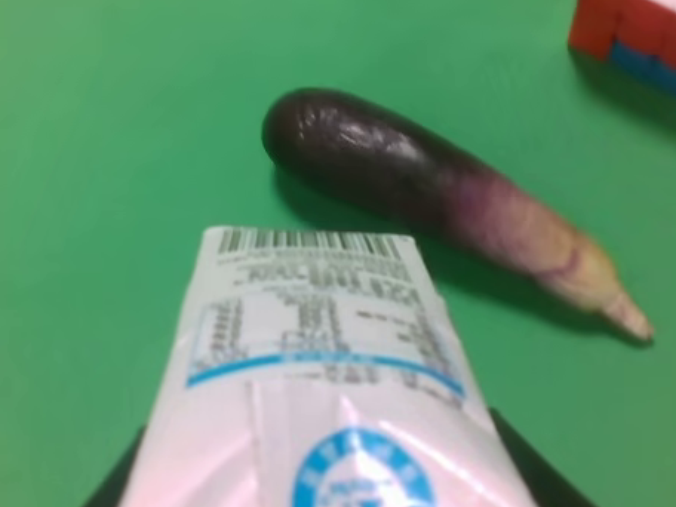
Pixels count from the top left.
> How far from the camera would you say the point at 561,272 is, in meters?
0.303 meters
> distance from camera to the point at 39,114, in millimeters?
375 millimeters
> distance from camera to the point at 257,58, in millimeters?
366 millimeters
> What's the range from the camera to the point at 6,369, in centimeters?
35.1 centimeters
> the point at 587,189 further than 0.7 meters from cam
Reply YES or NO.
NO
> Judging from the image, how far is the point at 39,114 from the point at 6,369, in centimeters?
10.7 centimeters
